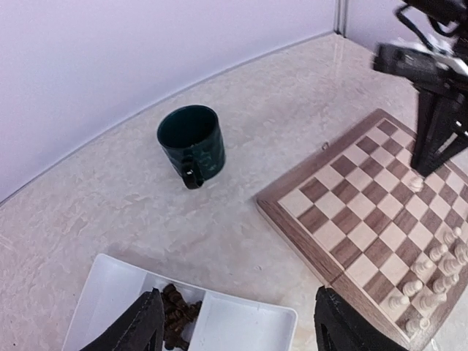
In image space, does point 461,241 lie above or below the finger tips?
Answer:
Above.
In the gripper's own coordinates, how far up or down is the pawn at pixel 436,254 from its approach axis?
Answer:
104 mm down.
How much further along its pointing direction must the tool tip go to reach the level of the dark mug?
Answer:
About 329 mm.
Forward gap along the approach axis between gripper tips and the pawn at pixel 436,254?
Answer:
About 109 mm.
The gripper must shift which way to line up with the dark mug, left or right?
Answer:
Left.
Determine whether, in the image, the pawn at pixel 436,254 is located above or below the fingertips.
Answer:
Above.
